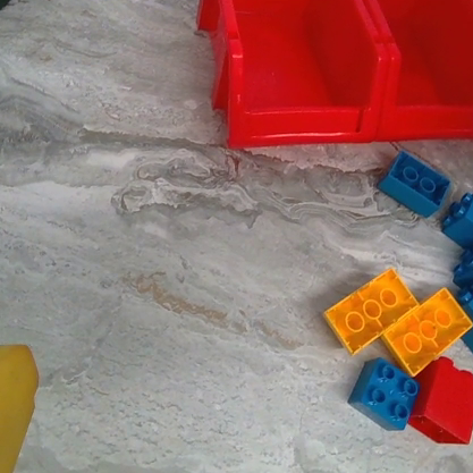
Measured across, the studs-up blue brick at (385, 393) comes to 35 mm.
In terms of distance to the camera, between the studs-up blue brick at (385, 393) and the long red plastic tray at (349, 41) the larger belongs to the long red plastic tray.
